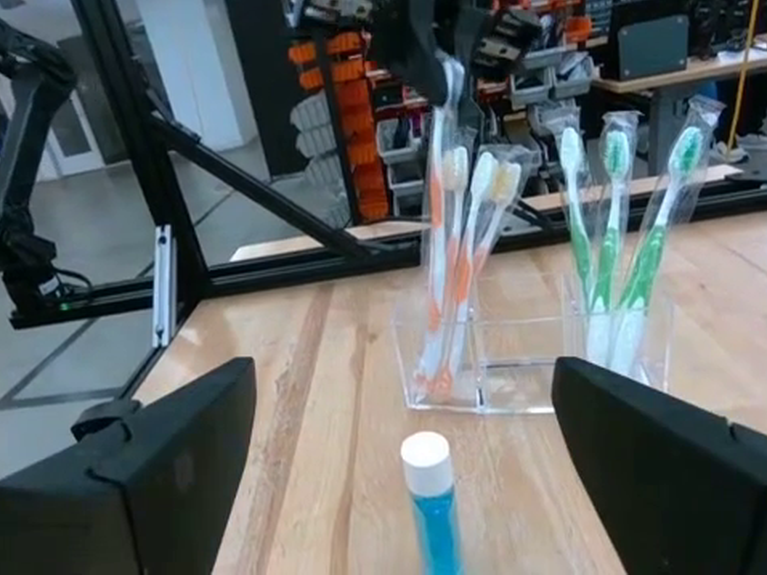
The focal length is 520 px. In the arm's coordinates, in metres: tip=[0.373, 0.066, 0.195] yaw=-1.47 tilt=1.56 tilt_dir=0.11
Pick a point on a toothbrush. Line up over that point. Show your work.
Toothbrush: at (684, 158)
Going straight down, the gripper lands: below the picture
Error right in the picture ~ 0.194 m
Error up in the picture ~ 0.240 m
Picture right, in the arm's axes = (cos(yaw), sin(yaw)) = (cos(-1.47), sin(-1.47)) = (0.101, -0.995)
Picture up, in the arm's axes = (-sin(yaw), cos(yaw)) = (0.995, 0.101)
Move = error right * picture right + error up * picture up = 0.194 * (0.101, -0.995) + 0.240 * (0.995, 0.101) = (0.258, -0.169) m
Target = tip + move = (0.373, 0.066) + (0.258, -0.169) = (0.631, -0.103) m
Distance to move = sqrt(0.258**2 + (-0.169)**2) = 0.308 m
Lined up already (within 0.02 m)? 0.308 >= 0.02, so no
